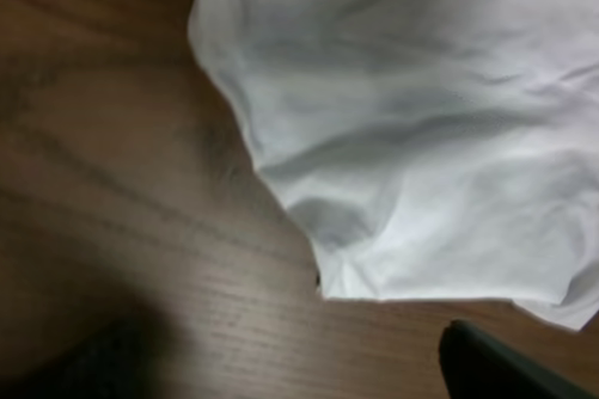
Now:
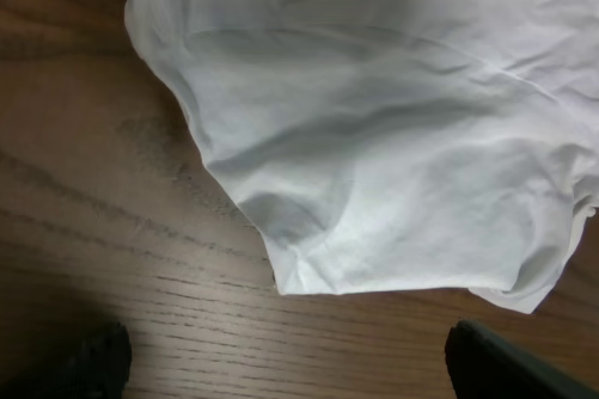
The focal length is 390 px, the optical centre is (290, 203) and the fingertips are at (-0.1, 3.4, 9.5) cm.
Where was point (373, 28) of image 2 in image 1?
[426, 38]
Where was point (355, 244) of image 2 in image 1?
[400, 251]
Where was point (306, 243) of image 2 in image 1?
[353, 248]
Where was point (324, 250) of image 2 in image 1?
[370, 256]
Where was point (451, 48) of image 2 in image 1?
[503, 58]
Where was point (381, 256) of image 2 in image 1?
[426, 264]
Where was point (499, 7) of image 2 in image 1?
[554, 17]
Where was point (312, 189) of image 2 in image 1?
[360, 196]
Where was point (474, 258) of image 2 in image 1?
[520, 270]
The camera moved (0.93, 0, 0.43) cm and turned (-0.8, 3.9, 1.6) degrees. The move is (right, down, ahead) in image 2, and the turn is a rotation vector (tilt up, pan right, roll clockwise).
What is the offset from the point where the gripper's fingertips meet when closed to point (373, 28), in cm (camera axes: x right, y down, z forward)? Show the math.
Match in image 1: (426, 38)
Lens distortion: small
With the camera's turn undone = (426, 38) rotated by (0.8, -3.9, -1.6) degrees = (393, 32)
Parallax in x = 393 - 373 = 20 px
Pixels from centre = 393 - 290 = 103 px
Depth = (focal length * move right - pixels from centre * move ahead) / parallax = (390 * 0.93 - 103 * 0.43) / 20 = (362.7 - 44.29) / 20 = 318.41 / 20 = 15.9 cm
Right of the camera = (x - centre x) * depth / focal length = (373 - 290) * 15.9 / 390 = 3.4 cm
Down from the camera = (y - centre y) * depth / focal length = (28 - 203) * 15.9 / 390 = -7.1 cm
From the fingertips = (right, down, depth) - fingertips = (3.4, -7.1, 15.9) - (-0.1, 3.4, 9.5) = (3.5, -10.5, 6.4) cm
Would the fingertips close on that exact spot? no
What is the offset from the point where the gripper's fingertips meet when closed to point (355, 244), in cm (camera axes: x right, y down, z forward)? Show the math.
Match in image 1: (400, 251)
Lens distortion: small
With the camera's turn undone = (400, 251) rotated by (0.8, -3.9, -1.6) degrees = (373, 242)
Parallax in x = 373 - 355 = 18 px
Pixels from centre = 373 - 290 = 83 px
Depth = (focal length * move right - pixels from centre * move ahead) / parallax = (390 * 0.93 - 83 * 0.43) / 18 = (362.7 - 35.69) / 18 = 327.01 / 18 = 18.2 cm
Right of the camera = (x - centre x) * depth / focal length = (355 - 290) * 18.2 / 390 = 3.0 cm
Down from the camera = (y - centre y) * depth / focal length = (244 - 203) * 18.2 / 390 = 1.9 cm
From the fingertips = (right, down, depth) - fingertips = (3.0, 1.9, 18.2) - (-0.1, 3.4, 9.5) = (3.1, -1.5, 8.7) cm
Would the fingertips close on that exact spot? no
